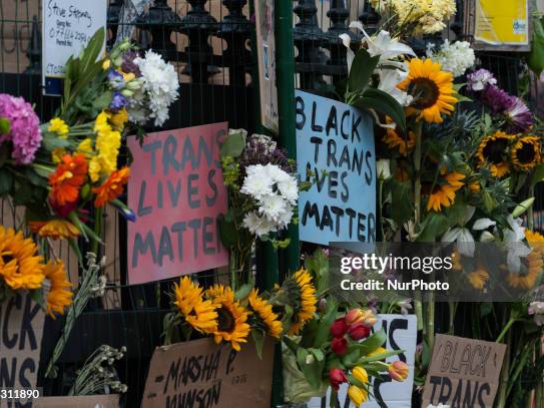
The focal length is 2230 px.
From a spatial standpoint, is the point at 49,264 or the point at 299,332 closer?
the point at 49,264

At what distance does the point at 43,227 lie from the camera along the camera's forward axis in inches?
265

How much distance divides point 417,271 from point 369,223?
53 centimetres

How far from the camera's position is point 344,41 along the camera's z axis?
31.8 ft

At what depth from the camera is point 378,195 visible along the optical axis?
34.2 feet

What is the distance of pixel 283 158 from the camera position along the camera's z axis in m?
8.68

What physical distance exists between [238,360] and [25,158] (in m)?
2.41

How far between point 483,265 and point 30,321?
4.21 meters

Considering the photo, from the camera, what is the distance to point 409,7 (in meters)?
9.93

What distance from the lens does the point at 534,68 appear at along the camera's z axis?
11.9 m

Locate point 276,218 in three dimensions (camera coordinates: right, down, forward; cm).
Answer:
(2, 5, 838)

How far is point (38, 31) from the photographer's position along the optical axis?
26.5 feet

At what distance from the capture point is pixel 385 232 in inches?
413

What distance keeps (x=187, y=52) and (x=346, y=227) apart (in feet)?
3.99

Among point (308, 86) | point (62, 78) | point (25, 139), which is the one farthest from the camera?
point (308, 86)

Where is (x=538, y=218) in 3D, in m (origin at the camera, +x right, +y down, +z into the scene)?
(1.51, 0.08, 12.58)

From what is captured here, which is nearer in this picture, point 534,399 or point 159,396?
point 159,396

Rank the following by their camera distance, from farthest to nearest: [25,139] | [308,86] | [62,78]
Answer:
[308,86] > [62,78] > [25,139]

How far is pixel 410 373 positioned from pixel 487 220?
3.28ft

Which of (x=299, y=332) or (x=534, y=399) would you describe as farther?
(x=534, y=399)

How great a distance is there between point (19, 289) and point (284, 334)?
6.45 feet

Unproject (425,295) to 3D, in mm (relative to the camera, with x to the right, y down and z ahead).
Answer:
(731, 434, 10609)

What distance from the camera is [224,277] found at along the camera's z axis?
8.98m
